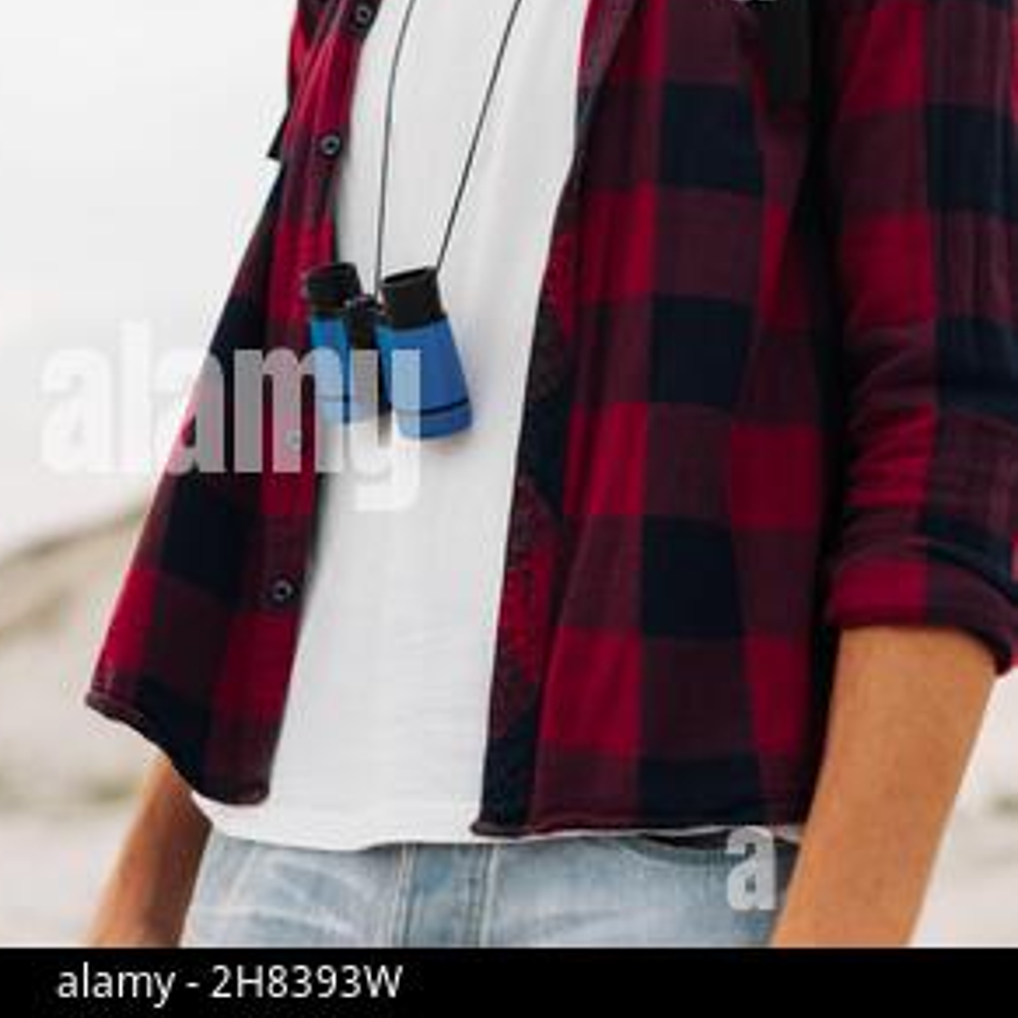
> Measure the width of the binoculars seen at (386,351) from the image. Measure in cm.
9.8 centimetres, roughly.
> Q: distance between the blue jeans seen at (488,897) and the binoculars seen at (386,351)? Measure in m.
Around 0.333 metres, point to point.
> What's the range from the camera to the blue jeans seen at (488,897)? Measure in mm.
Roughly 1992 millimetres.
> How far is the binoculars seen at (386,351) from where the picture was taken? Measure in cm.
The depth is 208.8 centimetres.
